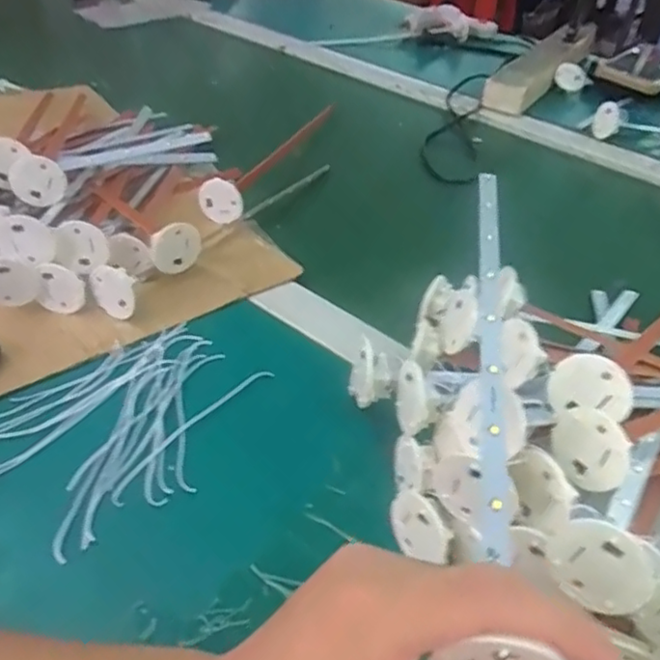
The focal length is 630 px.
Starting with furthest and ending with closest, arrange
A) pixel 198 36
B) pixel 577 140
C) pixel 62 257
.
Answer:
pixel 198 36, pixel 577 140, pixel 62 257

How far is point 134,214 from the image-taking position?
53.4 centimetres

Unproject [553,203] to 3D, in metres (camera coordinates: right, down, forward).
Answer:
(0.232, -0.132, 0.655)

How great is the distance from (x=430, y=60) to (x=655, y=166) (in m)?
0.424

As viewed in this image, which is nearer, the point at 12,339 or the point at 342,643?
the point at 342,643

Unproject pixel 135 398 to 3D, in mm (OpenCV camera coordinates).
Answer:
(-120, 43, 390)

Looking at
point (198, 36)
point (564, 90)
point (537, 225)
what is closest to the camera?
point (537, 225)

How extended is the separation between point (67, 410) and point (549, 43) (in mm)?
838

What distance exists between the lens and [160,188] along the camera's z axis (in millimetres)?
567

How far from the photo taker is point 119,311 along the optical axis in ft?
1.441

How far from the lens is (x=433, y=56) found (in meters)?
0.980

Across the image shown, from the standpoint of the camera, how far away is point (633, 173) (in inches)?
27.15

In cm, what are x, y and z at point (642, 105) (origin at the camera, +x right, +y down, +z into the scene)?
(40.3, -29.0, 81.6)

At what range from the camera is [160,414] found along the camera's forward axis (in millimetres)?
384

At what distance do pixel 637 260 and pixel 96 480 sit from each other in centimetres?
53.8

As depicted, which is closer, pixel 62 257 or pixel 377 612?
pixel 377 612

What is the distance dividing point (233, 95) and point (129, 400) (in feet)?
2.263

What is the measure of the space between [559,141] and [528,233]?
171 mm

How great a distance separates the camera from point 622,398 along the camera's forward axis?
0.303 meters

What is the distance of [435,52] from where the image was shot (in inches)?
38.55

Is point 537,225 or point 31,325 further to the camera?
point 537,225

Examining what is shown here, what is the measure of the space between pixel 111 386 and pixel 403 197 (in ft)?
1.190

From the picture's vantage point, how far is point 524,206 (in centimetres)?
63.7
